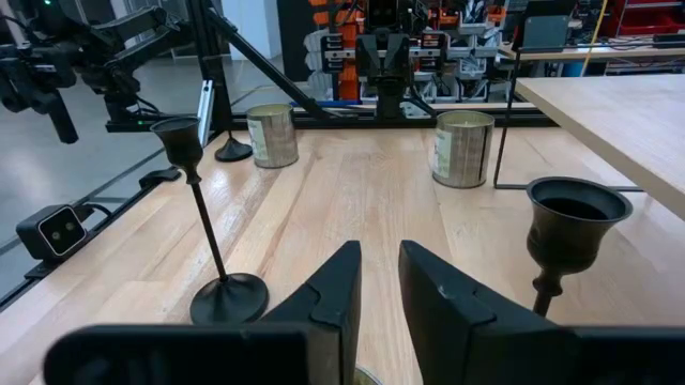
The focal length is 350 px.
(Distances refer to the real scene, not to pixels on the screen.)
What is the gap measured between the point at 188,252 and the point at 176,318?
0.097 metres

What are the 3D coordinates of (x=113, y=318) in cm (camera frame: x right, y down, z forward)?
(-20.6, 11.1, 31.1)

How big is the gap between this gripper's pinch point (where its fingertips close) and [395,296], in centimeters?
22.3

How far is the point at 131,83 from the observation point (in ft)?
2.523

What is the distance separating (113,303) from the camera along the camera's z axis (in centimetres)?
32.8

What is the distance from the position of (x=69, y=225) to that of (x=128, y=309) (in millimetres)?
148

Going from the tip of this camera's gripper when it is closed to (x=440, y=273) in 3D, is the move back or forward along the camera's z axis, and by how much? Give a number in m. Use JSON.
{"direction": "back", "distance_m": 0.028}

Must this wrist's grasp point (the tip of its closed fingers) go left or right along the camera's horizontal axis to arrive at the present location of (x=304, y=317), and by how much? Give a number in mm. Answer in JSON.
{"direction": "left", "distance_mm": 17}

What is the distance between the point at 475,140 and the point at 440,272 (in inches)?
16.28

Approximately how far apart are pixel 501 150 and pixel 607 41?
2588 mm

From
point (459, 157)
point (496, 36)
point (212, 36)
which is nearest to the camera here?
point (459, 157)

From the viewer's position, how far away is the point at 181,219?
454 millimetres

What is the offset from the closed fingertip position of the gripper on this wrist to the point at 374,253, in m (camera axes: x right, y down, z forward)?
(0.022, 0.044, 0.262)

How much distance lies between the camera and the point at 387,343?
273 mm

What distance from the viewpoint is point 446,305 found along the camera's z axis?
0.068 meters

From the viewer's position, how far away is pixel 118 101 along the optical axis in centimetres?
77.7

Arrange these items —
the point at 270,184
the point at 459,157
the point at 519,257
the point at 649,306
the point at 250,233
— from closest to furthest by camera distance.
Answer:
the point at 649,306, the point at 519,257, the point at 250,233, the point at 459,157, the point at 270,184

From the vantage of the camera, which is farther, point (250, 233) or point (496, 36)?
point (496, 36)

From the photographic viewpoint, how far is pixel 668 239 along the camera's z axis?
14.36 inches

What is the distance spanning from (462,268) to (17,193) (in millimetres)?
2905

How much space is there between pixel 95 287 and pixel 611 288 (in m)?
0.492

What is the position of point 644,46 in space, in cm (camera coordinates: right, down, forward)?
(182.7, -90.1, 209.6)

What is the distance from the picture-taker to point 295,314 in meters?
0.062

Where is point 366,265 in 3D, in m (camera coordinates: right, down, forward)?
(0.024, 0.072, 0.356)

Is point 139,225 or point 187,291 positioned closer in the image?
point 187,291

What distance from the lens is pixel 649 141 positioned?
22.8cm

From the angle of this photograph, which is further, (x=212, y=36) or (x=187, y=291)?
(x=212, y=36)
